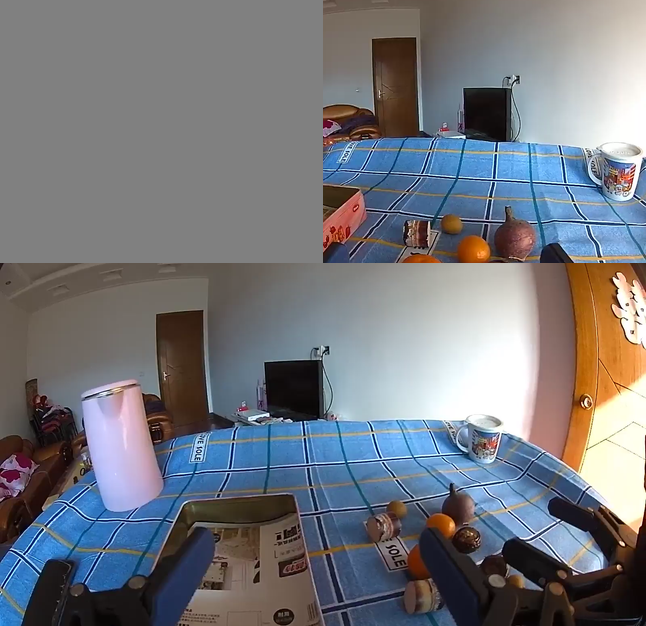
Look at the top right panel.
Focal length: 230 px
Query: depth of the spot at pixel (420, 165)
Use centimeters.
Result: approx. 50.5 cm
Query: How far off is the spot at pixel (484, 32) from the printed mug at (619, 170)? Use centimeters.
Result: approx. 216.0 cm
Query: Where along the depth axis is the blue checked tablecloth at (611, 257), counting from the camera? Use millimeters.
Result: approx. 234 mm
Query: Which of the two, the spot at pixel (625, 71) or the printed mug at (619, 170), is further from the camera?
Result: the spot at pixel (625, 71)
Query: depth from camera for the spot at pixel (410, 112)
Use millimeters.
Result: approx. 4506 mm
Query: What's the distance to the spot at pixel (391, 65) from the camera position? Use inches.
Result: approx. 164.3 in
